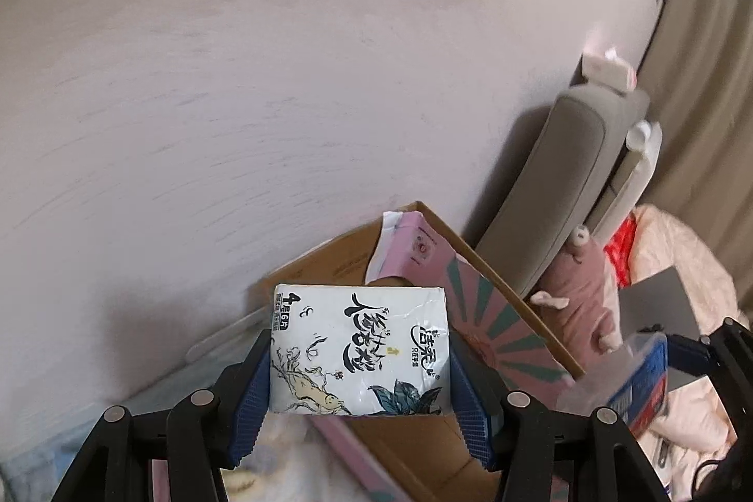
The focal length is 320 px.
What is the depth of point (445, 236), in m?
0.318
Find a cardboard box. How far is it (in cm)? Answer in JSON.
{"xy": [423, 452], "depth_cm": 26.6}
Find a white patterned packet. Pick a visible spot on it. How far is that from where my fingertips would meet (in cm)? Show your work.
Where the fingertips would meet: at (360, 352), depth ≈ 13.1 cm
White patterned packet: at (351, 351), depth ≈ 10.7 cm
Forward = object depth − fingertip depth = 10.7 − 13.1 = -2.4 cm
Right of the fingertips ≈ -0.3 cm
Down from the fingertips ≈ -0.7 cm
Straight-line distance = √(forward² + right² + down²) = √((-2.4)² + (-0.3)² + (-0.7)²) = 2.5 cm
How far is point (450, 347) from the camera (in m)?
0.108
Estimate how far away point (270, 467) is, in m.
0.241
